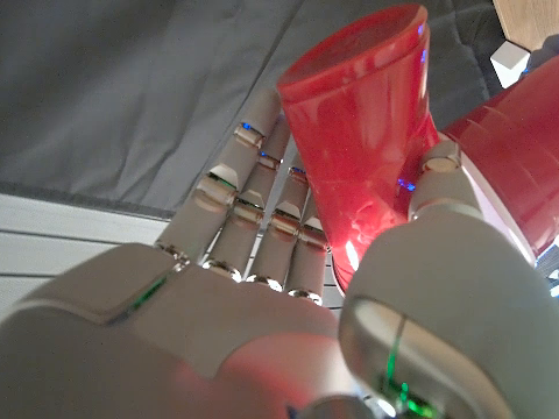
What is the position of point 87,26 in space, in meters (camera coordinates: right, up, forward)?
(-0.286, 0.254, 0.413)

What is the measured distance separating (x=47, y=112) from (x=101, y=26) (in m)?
0.180

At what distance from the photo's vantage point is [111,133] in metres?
0.539

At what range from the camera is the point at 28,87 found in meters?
0.446

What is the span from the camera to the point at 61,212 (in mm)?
639

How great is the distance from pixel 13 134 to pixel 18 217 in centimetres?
22.0

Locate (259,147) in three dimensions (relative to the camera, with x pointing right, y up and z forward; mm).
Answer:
(-9, 26, 120)

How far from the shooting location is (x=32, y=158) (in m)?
0.529

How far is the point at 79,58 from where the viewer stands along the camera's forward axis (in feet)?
1.436

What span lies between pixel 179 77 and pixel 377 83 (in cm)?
50.9

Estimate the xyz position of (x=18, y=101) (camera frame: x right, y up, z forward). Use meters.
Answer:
(-0.428, 0.163, 0.455)

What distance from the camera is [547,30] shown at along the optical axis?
1.584ft

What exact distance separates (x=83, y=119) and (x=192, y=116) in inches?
7.54

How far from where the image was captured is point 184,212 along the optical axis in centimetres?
9.8

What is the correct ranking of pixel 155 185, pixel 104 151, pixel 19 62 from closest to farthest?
pixel 19 62, pixel 104 151, pixel 155 185

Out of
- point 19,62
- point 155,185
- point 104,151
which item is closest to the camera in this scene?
point 19,62

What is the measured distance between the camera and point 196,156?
0.637m

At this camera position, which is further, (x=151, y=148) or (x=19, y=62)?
(x=151, y=148)

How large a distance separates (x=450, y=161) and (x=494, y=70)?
93.4 centimetres

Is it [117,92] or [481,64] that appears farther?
[481,64]

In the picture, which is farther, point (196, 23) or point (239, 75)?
point (239, 75)

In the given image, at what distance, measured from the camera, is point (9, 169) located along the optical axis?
531 millimetres

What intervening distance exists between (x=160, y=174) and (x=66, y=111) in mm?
199
